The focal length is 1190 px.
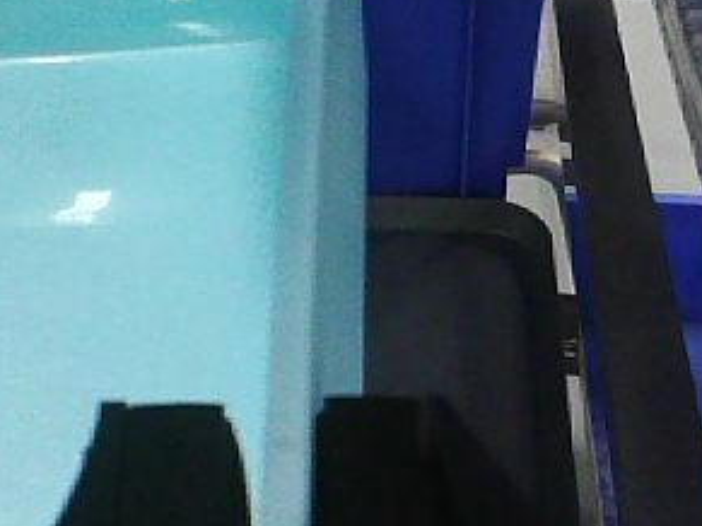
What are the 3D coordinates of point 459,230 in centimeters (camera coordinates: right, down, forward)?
(5.3, -1.6, 59.4)

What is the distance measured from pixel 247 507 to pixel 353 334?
7.9 cm

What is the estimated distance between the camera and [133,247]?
22.7 cm

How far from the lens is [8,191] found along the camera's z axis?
0.23 metres

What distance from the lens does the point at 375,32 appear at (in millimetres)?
552

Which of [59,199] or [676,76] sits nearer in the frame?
[59,199]

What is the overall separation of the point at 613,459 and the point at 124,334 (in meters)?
0.31

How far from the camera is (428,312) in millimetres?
558

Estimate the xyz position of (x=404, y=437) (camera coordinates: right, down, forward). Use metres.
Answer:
(0.005, 0.015, 0.107)

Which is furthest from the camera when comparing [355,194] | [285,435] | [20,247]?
[20,247]

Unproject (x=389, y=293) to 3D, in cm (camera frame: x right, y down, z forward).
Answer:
(1.8, 1.4, 57.2)

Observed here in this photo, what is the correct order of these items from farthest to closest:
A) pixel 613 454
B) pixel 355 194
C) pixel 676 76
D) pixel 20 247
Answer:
pixel 676 76 → pixel 613 454 → pixel 20 247 → pixel 355 194

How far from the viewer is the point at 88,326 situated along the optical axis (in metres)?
0.22

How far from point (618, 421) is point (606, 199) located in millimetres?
145

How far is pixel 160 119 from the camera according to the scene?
0.23m

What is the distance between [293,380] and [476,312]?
17.42 inches

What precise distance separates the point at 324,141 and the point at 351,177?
0.086 ft

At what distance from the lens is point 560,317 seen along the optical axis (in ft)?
1.84

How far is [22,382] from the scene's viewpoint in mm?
220

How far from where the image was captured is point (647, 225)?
1.965 feet

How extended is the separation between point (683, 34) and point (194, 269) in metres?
0.66

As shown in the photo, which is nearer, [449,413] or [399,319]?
[449,413]

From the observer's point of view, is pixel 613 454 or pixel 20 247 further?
pixel 613 454
